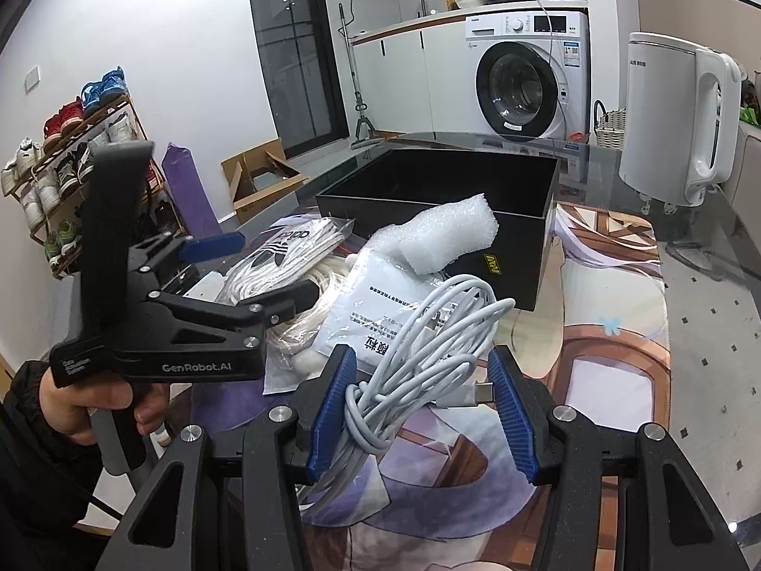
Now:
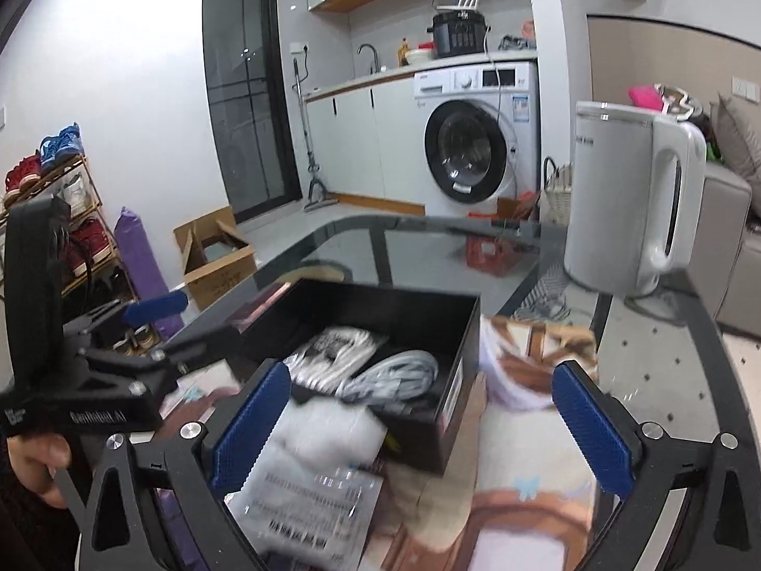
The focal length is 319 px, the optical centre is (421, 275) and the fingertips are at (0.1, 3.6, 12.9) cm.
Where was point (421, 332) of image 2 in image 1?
[509, 192]
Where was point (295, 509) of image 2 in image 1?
[397, 323]
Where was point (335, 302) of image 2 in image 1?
[424, 168]
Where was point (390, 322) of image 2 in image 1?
[479, 184]
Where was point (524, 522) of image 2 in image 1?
[612, 355]
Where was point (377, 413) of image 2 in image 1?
[491, 208]
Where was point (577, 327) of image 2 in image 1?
[635, 217]
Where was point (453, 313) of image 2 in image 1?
[536, 173]
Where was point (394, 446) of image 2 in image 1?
[494, 268]
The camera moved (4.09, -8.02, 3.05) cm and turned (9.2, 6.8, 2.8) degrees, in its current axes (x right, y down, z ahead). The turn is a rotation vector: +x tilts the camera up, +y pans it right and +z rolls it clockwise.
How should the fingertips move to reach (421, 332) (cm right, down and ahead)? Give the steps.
In image 1: (509, 192)
Lens distortion: small
Corrected for the turn = (509, 192) rotated by (-9.2, -6.8, -2.8) degrees = (465, 243)
Parallax in y = 243 − 332 = -89 px
Pixels from centre = 243 − 275 = -32 px
Depth = (focal length × move down − pixels from centre × move ahead) / parallax = (319 × (-8.02) − (-32) × 3.05) / (-89) = (-2558.38 − (-97.6)) / (-89) = -2460.78 / (-89) = 27.6 cm
Right of the camera = (x − centre x) × depth / focal length = (421 − 421) × 27.6 / 319 = 0.0 cm
Down from the camera = (y − centre y) × depth / focal length = (332 − 275) × 27.6 / 319 = 4.9 cm
Offset = (right, down, depth) − fingertips = (0.0, 4.9, 27.6) − (0.1, 3.6, 12.9) = (-0.1, 1.3, 14.7) cm
Is that point where the fingertips would close? no
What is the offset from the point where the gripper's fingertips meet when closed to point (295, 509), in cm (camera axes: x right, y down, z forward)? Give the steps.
In image 1: (397, 323)
Lens distortion: too large to triangulate
Estimated depth ≈ 13.6 cm
Right of the camera ≈ -7.3 cm
Down from the camera ≈ 13.5 cm
Offset = (right, down, depth) − fingertips = (-7.3, 13.5, 13.6) − (0.1, 3.6, 12.9) = (-7.4, 9.9, 0.7) cm
Is that point where the fingertips would close? no
